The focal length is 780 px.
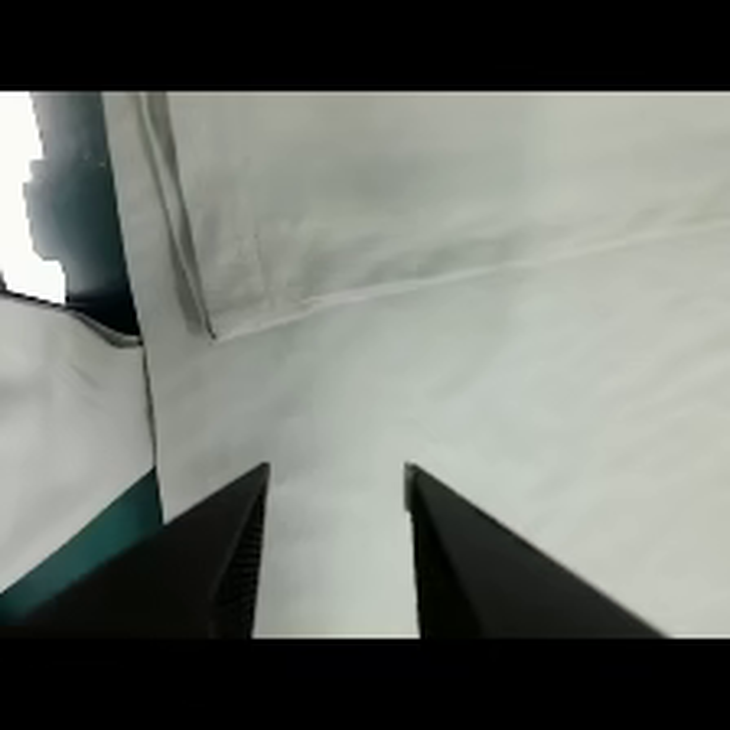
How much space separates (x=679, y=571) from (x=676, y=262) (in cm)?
13.4

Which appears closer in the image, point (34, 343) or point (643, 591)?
point (34, 343)

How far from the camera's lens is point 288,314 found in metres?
0.246

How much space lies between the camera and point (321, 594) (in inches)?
11.32

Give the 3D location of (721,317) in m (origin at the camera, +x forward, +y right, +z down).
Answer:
(0.286, 0.139, -0.022)

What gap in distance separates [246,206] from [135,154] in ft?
0.111

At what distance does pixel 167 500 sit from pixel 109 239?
0.286 ft

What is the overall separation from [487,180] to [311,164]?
5.7 cm

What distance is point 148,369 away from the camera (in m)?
0.241

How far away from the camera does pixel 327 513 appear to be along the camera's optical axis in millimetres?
276

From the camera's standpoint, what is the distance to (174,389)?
24.5 centimetres

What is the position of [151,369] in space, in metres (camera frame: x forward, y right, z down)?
(0.241, -0.058, -0.002)

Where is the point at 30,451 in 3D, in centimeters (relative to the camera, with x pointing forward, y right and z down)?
(24.0, -9.5, 2.3)

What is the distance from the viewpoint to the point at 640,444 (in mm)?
298

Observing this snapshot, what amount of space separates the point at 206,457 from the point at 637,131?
17.5 cm

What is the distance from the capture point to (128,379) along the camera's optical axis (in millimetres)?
241

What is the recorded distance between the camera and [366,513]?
0.280 meters

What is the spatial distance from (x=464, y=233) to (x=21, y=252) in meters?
0.134

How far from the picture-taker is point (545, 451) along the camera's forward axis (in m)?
0.289
